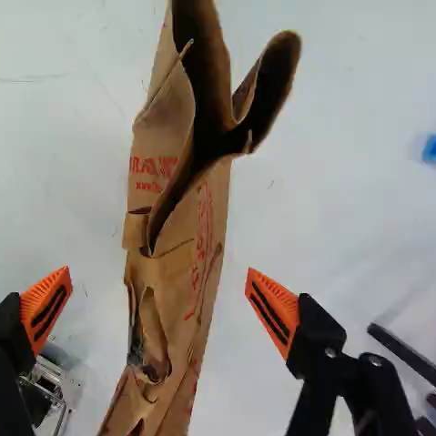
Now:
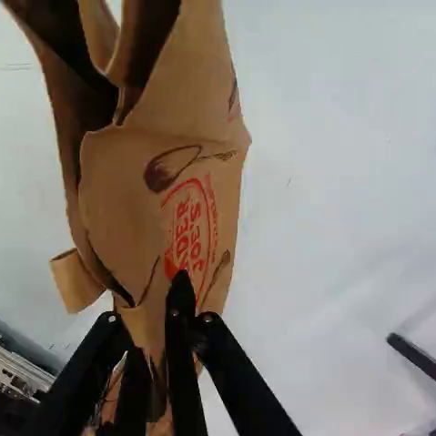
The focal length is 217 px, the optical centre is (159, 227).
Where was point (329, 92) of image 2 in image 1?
[306, 103]
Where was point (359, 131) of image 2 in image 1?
[335, 138]
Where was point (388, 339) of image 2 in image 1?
[368, 330]
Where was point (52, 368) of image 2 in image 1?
[55, 358]
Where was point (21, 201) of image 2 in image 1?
[28, 201]
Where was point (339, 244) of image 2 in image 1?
[320, 240]
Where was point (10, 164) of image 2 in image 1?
[18, 166]
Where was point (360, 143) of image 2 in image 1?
[336, 148]
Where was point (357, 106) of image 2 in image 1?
[332, 115]
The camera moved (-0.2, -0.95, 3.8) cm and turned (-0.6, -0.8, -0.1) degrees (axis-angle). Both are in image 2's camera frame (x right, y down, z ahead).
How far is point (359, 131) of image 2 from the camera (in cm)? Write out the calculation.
Match in image 1: (335, 138)
Lens distortion: too large to triangulate
Depth by eye: about 36.0 cm
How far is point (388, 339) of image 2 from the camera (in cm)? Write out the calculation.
Match in image 1: (368, 330)
Lens distortion: too large to triangulate
Depth by eye: about 49.9 cm
